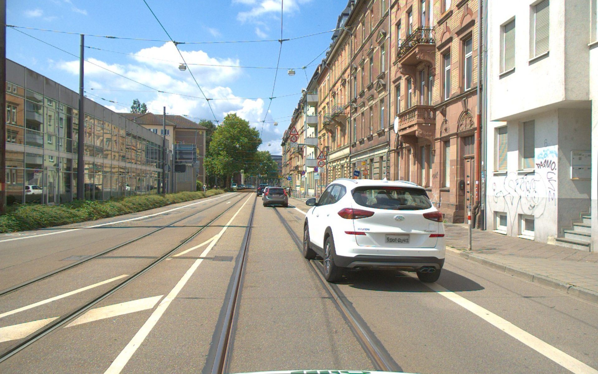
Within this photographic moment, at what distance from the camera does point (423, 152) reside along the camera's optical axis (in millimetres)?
25028

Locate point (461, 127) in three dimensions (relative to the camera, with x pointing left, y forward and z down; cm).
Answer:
(-623, 1992, -211)

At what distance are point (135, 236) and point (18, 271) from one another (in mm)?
5878

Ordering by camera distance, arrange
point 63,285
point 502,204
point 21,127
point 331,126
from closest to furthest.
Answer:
point 63,285 → point 502,204 → point 21,127 → point 331,126

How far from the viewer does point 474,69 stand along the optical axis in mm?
18562

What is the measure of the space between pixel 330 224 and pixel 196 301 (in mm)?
2654

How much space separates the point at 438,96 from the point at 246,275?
53.3 ft

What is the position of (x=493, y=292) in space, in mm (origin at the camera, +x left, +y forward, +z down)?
(-2875, 7620, 1562)

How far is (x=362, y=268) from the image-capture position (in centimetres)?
719

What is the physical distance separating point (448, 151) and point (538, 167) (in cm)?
757

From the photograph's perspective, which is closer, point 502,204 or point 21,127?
point 502,204

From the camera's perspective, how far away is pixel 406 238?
723 cm

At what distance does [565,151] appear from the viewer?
1320 cm

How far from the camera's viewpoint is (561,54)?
39.7ft

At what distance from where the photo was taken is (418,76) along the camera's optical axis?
25074mm

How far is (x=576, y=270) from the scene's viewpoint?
30.2ft

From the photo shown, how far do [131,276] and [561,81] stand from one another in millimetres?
10527

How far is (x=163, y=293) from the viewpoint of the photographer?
7.00 m

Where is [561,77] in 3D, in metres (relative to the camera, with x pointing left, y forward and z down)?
(-6.18, 12.07, -2.43)

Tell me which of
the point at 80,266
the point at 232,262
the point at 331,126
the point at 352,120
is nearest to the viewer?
the point at 80,266

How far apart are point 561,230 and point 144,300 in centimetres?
1104

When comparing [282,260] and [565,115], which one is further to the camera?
[565,115]

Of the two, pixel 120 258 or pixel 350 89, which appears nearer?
pixel 120 258
